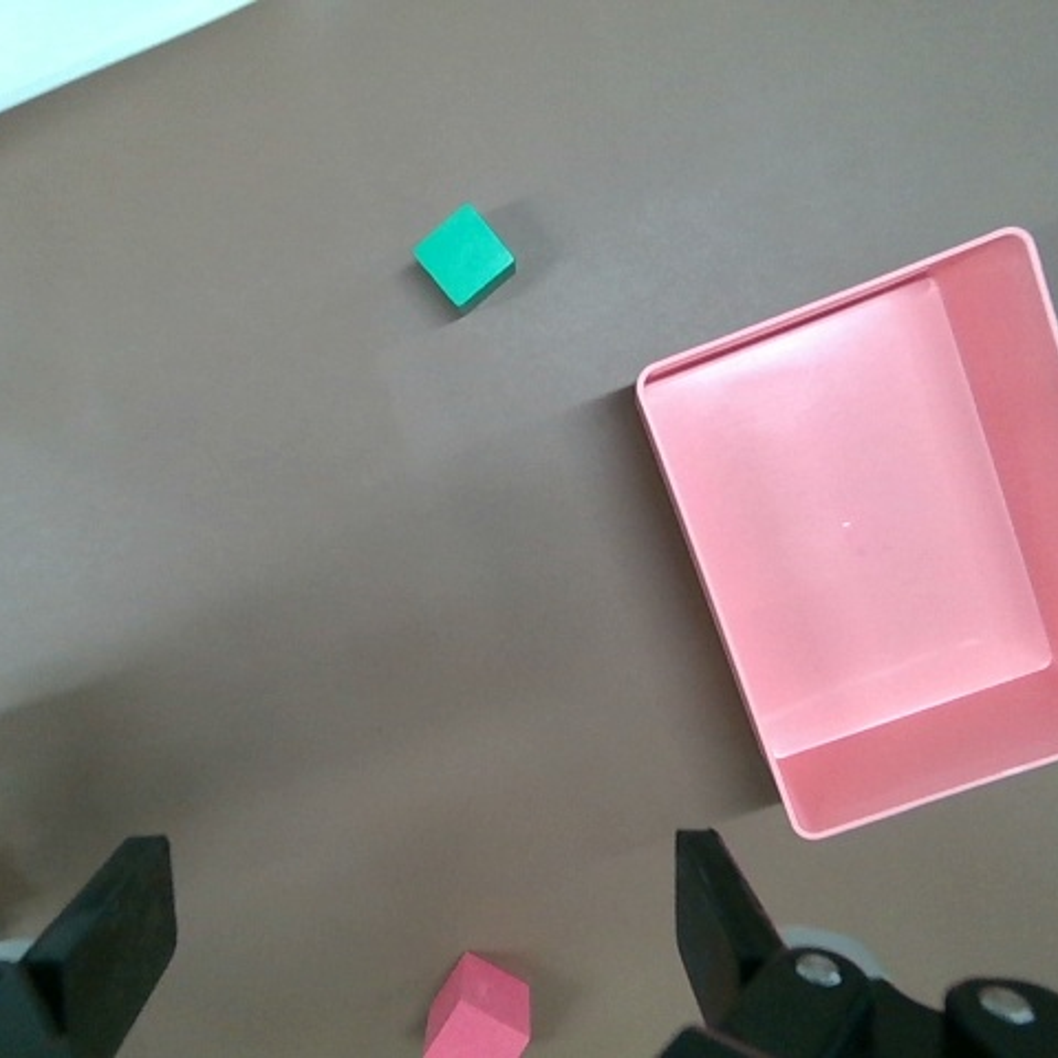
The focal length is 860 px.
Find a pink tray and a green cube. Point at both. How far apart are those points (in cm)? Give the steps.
Pink tray: pixel (880, 463), depth ≈ 60.4 cm
Green cube: pixel (463, 254), depth ≈ 55.3 cm
Gap in the image plane ≈ 32.3 cm
Depth gap = 60.4 − 55.3 = 5.1 cm
Distance = √(gap in the image plane² + depth gap²) = √(32.3² + 5.1²) = 32.7 cm
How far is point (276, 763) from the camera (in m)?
0.664
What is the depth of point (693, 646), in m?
0.633
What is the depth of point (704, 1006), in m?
0.127
